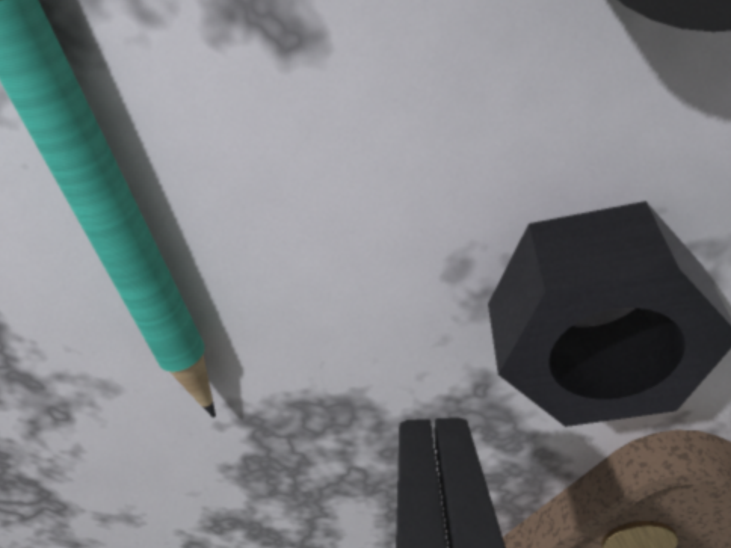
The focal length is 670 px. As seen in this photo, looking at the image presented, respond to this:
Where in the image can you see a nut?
(623, 349)

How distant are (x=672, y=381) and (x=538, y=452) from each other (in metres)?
0.058

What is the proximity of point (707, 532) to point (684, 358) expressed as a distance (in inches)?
4.01

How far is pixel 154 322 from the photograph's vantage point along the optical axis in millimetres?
137

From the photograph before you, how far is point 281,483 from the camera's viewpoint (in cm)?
19.2

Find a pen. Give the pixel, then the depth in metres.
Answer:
(64, 129), 0.111 metres

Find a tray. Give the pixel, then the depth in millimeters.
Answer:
(715, 535), 196 millimeters

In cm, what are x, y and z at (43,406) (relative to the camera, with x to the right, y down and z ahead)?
(-8.1, 3.3, 17.3)

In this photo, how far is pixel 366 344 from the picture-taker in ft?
0.505

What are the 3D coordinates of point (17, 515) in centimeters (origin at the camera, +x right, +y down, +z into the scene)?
(-10.4, 7.2, 20.7)

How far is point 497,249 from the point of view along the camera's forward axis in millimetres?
135

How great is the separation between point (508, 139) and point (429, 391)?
7.0 centimetres

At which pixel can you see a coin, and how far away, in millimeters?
(639,542), 196 millimeters

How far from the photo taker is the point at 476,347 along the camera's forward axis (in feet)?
0.503

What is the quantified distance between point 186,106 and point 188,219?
0.024m

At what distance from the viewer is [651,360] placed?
133 mm

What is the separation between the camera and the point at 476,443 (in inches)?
6.93

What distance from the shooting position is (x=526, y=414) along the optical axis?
16.8 centimetres

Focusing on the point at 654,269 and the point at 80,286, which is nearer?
the point at 654,269
